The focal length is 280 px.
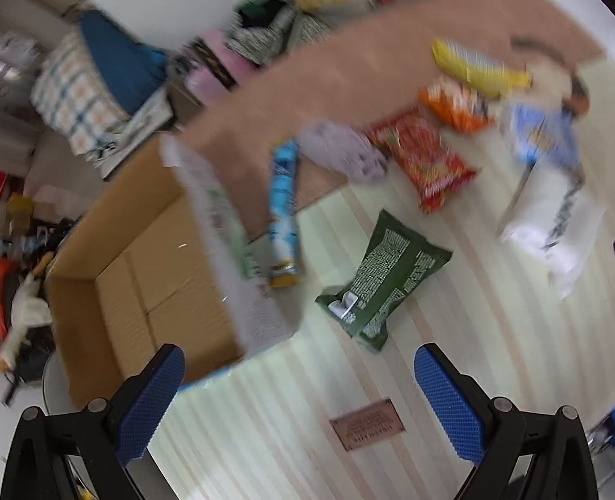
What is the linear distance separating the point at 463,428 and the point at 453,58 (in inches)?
15.80

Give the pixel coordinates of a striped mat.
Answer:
(252, 446)

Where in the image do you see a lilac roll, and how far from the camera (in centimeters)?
(342, 155), 29.8 centimeters

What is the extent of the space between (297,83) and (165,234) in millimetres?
300

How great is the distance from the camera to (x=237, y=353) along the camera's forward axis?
1.037ft

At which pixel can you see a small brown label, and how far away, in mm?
(367, 423), 269 mm

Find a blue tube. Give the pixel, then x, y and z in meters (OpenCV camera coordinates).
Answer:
[283,209], at (-0.028, -0.047, 0.324)

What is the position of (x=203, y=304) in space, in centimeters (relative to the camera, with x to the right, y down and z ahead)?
(-13.6, 7.1, 34.1)

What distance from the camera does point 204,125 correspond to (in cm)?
40.0

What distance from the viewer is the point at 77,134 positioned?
29.39 inches

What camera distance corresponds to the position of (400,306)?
282 millimetres

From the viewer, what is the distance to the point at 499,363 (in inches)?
9.36

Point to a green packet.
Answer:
[383, 273]

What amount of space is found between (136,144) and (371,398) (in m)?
1.089

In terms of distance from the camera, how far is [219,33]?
31.86 inches

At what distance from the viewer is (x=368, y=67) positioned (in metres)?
0.336

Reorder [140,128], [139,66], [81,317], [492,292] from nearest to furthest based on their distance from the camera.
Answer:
1. [492,292]
2. [81,317]
3. [139,66]
4. [140,128]

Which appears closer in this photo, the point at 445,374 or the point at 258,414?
the point at 445,374

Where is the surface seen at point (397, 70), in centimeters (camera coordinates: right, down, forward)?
(13.0, -25.7, 32.3)

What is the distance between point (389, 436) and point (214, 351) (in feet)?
0.793

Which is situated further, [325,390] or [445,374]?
[325,390]

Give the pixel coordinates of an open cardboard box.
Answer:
(138, 273)

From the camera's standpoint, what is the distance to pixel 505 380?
0.761ft
